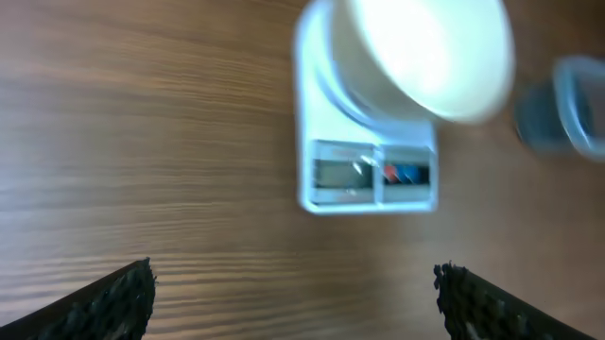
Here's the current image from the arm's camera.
(1) From the jaws, how far left or right is the scale at (368, 179)? (in meters) Round it.
Solution: right 0.06
(2) How far is the scale at (368, 179) beyond where the jaws currently end, along the gripper axis? (in meters) Round it.
Solution: 0.18
